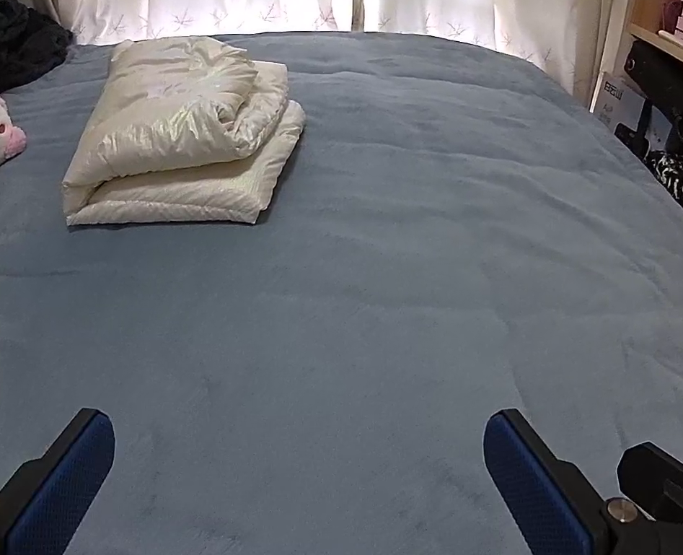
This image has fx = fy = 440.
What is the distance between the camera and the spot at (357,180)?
About 0.631 metres from the camera.
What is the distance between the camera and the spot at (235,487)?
About 0.312 metres from the camera.
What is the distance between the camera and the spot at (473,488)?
About 0.323 metres from the camera.
